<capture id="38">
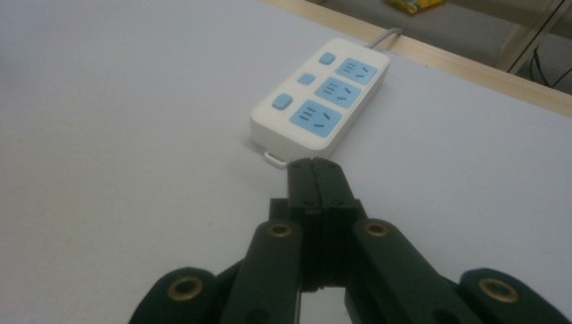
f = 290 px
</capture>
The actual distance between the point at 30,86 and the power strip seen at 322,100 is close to 0.284 m.
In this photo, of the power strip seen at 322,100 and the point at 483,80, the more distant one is the point at 483,80.
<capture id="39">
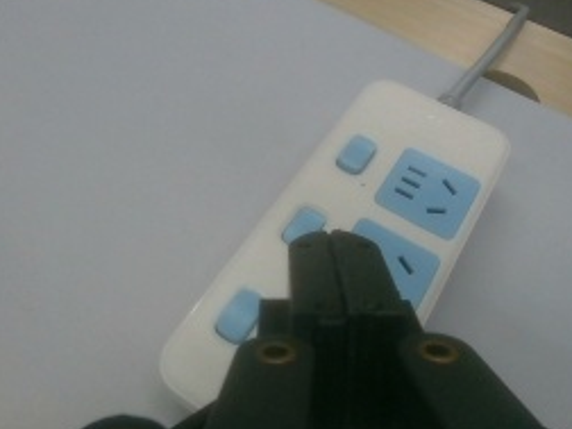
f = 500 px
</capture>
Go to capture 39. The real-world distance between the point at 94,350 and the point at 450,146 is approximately 0.169 m.
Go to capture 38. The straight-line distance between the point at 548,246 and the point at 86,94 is 0.415 m.
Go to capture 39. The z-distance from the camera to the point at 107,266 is 0.207 m.
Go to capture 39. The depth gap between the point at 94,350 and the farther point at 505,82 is 0.123 m.
